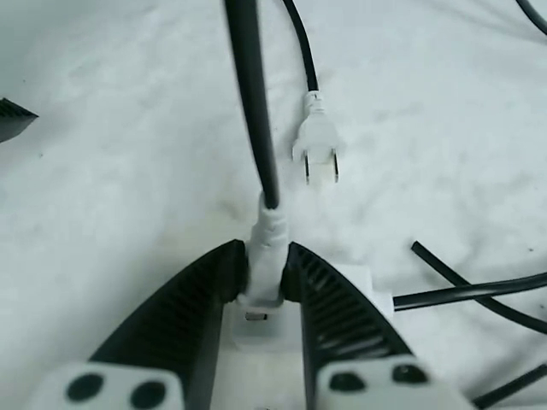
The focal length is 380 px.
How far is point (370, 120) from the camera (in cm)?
19.3
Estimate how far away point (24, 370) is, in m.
0.138
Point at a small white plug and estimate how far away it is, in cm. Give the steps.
Location: (318, 144)
Edges: (298, 135), (341, 141)
Size in pixels = sqrt((341 - 298)^2 + (141 - 135)^2) = 43 px
Physical size: about 1.9 cm
Depth = focal length * physical size / size in pixels = 380 * 1.9 / 43 = 16.8 cm
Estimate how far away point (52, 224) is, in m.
0.164
